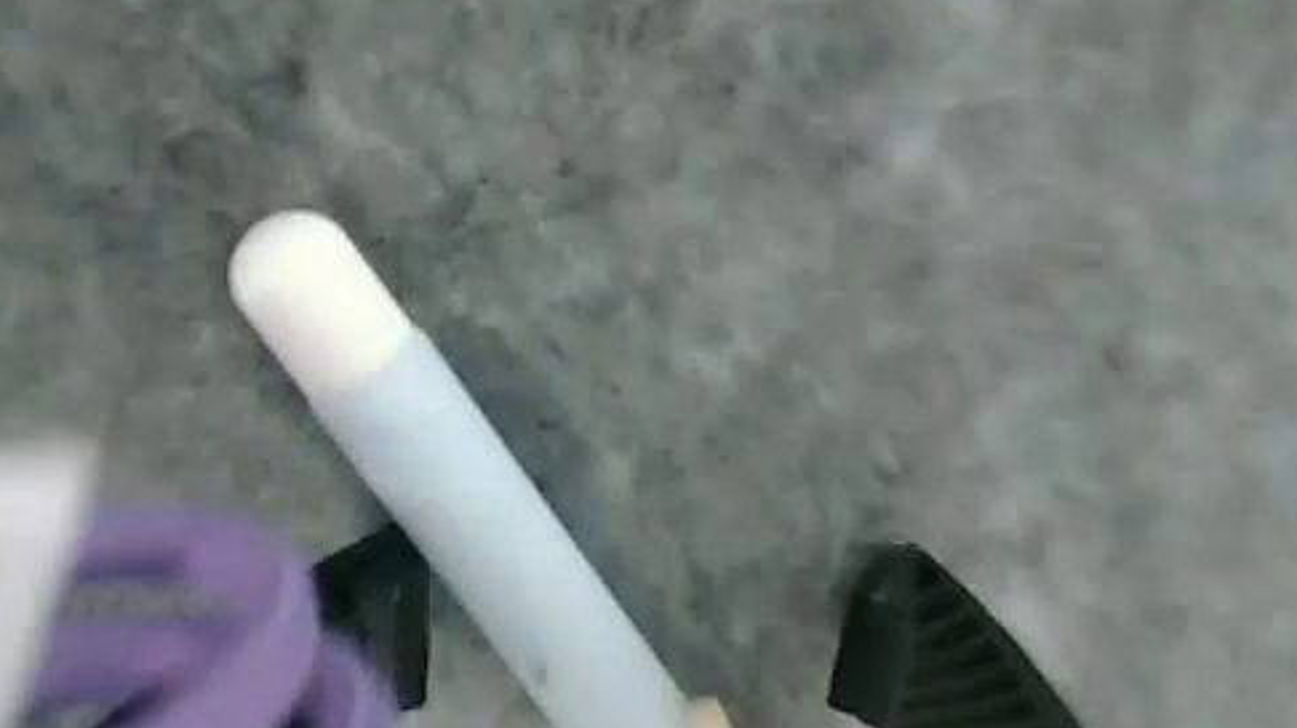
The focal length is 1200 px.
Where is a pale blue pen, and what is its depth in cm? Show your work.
Location: (463, 521)
Opposite edges: (496, 651), (598, 573)
Size in the image = √((598 - 496)² + (651 - 573)²) = 128 px
Real size ≈ 1.2 cm
Depth = focal length × real size / size in the image = 1200 × 1.2 / 128 = 11.2 cm
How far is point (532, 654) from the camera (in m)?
0.113
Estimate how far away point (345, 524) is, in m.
0.119
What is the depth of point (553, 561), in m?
0.112
